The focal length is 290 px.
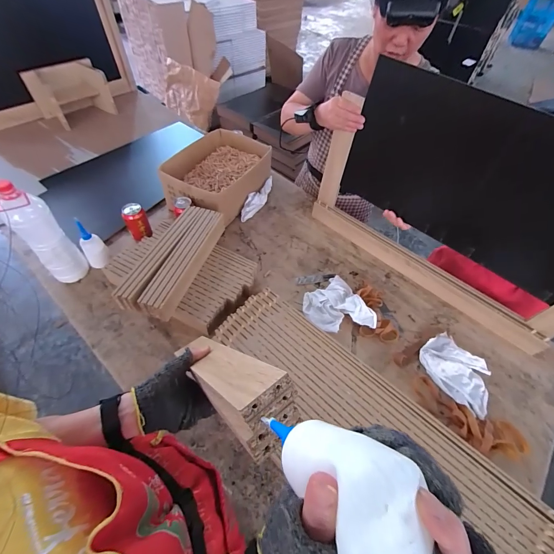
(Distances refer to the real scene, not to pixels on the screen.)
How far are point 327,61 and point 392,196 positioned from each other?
1.585 ft

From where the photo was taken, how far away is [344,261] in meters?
0.95

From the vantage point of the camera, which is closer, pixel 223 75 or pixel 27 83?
pixel 27 83

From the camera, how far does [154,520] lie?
0.34m

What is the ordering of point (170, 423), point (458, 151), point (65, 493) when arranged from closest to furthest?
point (65, 493), point (170, 423), point (458, 151)

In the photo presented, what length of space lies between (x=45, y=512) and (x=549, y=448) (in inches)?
36.78

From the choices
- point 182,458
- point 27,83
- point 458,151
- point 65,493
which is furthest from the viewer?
point 27,83

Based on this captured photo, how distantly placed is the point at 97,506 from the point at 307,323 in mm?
545

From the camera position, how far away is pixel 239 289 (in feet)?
2.60

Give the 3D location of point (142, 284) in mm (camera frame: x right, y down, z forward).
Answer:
(-329, 17, 705)

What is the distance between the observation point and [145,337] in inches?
29.87

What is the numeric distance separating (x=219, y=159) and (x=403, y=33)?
684 millimetres

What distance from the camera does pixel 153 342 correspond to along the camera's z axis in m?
0.76

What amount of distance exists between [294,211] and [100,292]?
0.69 meters

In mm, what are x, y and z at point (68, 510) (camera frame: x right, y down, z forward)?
(-176, 197, 244)

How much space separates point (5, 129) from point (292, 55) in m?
2.01

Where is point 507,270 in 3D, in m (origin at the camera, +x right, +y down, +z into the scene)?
(0.589, -0.016, 0.741)

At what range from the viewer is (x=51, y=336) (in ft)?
5.12

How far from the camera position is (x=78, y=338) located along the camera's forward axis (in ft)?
5.04

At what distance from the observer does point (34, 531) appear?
0.716 ft

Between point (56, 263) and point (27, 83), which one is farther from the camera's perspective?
point (27, 83)

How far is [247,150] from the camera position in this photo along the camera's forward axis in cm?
113.8

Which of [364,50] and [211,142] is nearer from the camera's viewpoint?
[364,50]
